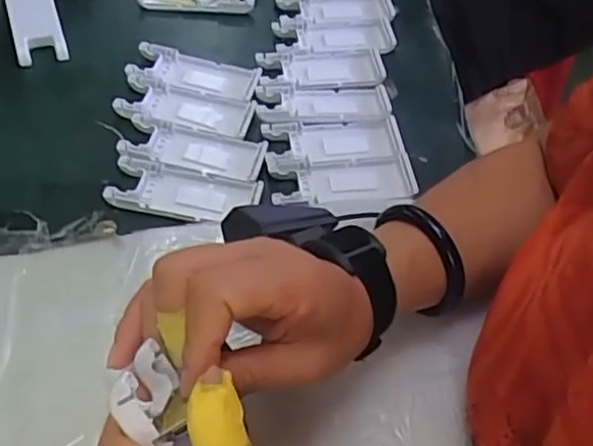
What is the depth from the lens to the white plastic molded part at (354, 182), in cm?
45.7
